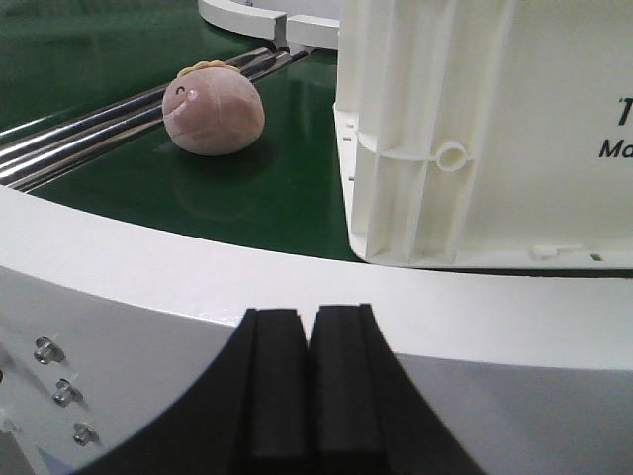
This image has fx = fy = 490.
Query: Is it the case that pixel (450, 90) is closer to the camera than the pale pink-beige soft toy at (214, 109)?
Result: Yes.
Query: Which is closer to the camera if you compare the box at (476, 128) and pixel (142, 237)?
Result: The box at (476, 128).
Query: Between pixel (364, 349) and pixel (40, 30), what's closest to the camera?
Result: Pixel (364, 349).
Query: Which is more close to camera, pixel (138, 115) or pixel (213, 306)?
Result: Pixel (213, 306).
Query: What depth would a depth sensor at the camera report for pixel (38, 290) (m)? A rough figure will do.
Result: 0.28 meters.
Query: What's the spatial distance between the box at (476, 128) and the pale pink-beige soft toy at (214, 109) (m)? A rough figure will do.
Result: 0.24 meters.
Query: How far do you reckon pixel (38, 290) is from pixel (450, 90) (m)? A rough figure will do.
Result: 0.24 meters.
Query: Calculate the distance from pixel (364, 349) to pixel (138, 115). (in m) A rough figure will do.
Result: 0.50 meters.
